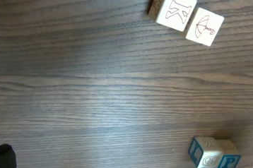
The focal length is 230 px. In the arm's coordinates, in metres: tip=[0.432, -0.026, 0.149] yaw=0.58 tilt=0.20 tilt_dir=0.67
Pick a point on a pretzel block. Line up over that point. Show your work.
Pretzel block: at (206, 152)
Spot straight below the gripper: (101, 46)
Error right in the picture ≈ 0.124 m
Error up in the picture ≈ -0.140 m
Picture right, in the arm's axes = (cos(yaw), sin(yaw)) = (cos(0.58), sin(0.58)) = (0.836, 0.548)
Picture up, in the arm's axes = (-sin(yaw), cos(yaw)) = (-0.548, 0.836)
Move = error right · picture right + error up · picture up = 0.124 · (0.836, 0.548) + (-0.140) · (-0.548, 0.836) = (0.180, -0.049) m
Goal = tip + move = (0.432, -0.026) + (0.180, -0.049) = (0.612, -0.075) m
Distance to move = √(0.180² + (-0.049)²) = 0.187 m
Lined up before the move (within 0.02 m)? 0.187 ≥ 0.02, so no
